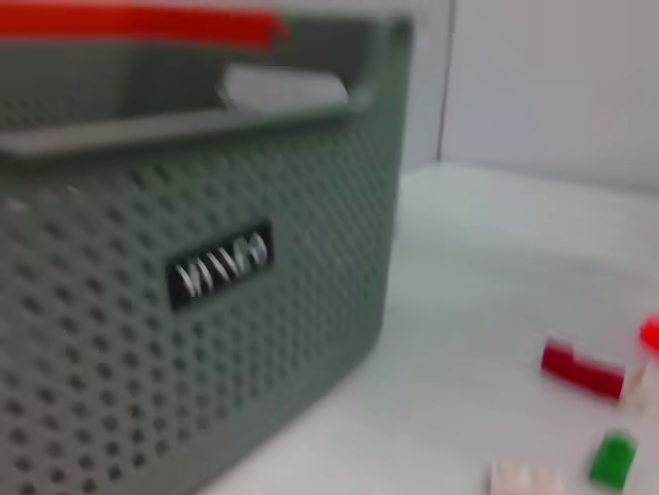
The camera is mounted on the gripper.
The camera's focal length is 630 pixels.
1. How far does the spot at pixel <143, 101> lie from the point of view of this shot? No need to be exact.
about 0.48 m
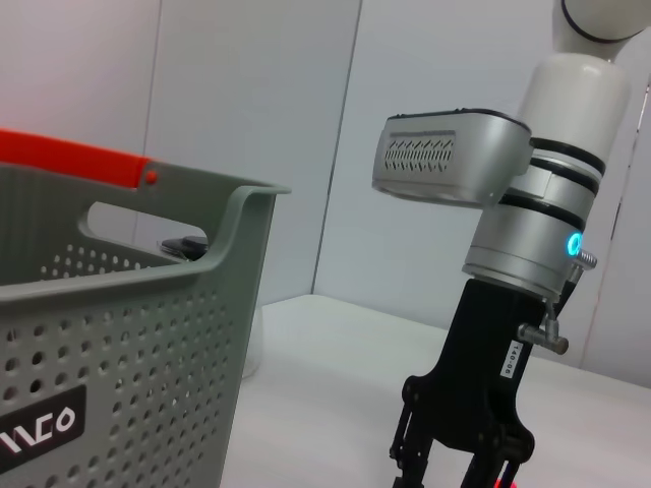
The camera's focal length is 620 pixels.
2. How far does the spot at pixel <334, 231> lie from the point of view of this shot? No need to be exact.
about 0.95 m
